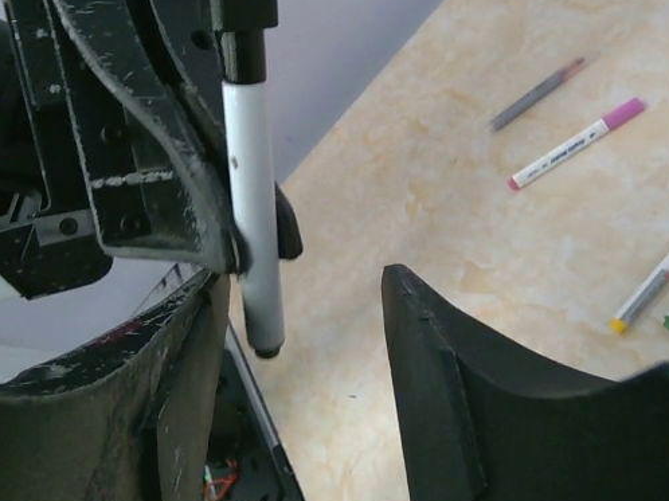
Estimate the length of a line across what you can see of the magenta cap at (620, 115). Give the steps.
Real span ≈ 3.2 cm
Edges: (606, 124), (641, 102)
Span in the image = sqrt((641 - 606)^2 + (124 - 102)^2) = 41 px
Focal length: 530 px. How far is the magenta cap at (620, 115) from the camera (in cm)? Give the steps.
Depth = focal length * real span / span in the image = 530 * 3.2 / 41 = 41.4 cm
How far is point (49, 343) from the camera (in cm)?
76.7
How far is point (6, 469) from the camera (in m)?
0.046
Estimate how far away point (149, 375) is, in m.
0.077
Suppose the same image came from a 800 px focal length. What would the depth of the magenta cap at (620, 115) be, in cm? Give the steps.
Depth = focal length * real span / span in the image = 800 * 3.2 / 41 = 62.4 cm
